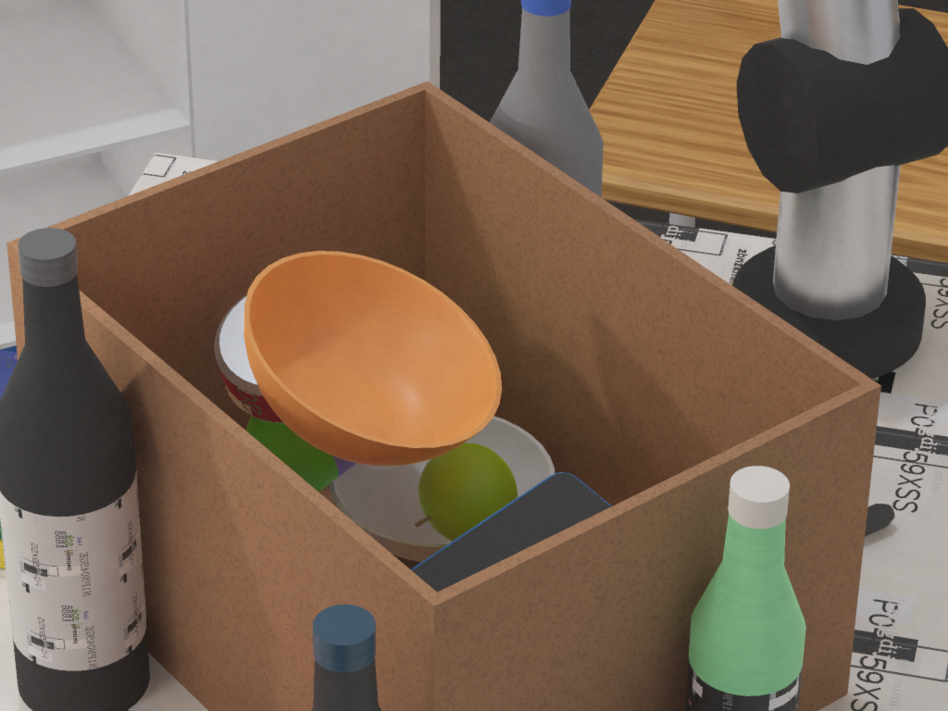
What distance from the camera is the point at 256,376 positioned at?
5.501 feet

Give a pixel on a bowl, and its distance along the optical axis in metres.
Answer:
(367,358), 1.771 metres

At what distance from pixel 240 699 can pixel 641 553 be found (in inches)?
10.64

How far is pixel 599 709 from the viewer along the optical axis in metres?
1.607

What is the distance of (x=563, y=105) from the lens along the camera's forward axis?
6.082 feet

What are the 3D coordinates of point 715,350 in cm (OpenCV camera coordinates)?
(13.6, -0.3, 172.7)

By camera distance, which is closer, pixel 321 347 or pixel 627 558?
pixel 627 558

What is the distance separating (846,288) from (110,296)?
1.630 feet

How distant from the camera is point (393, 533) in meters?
1.861

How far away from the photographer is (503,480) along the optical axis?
1.772 meters

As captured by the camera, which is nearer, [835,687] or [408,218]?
[835,687]

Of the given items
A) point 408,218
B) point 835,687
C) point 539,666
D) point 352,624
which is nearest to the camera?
point 352,624

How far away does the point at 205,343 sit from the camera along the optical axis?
6.103 feet

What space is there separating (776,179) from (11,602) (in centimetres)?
57.1

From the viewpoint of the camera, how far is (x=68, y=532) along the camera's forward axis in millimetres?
1649

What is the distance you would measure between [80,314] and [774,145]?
1.741 ft

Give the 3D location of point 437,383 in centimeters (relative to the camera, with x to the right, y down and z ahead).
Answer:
(-2.1, 1.6, 176.1)

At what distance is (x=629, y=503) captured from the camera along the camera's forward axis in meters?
1.545
